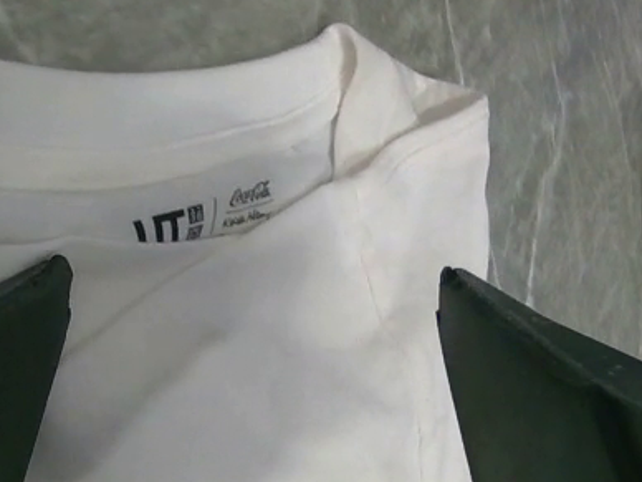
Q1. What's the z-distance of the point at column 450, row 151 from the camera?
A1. 275 mm

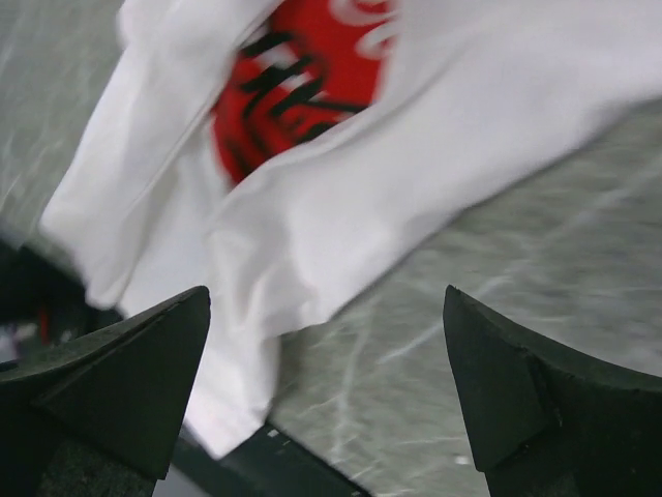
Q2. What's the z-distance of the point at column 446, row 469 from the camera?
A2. 271 mm

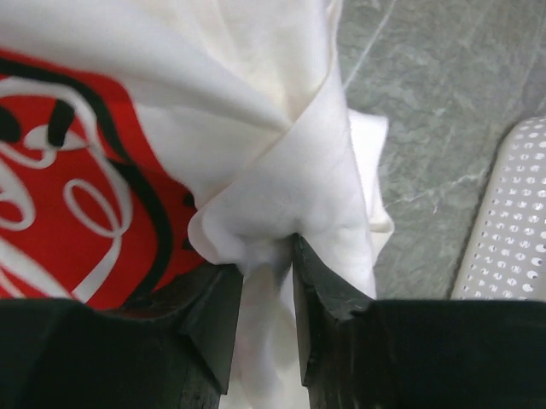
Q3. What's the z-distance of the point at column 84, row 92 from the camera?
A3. 110 mm

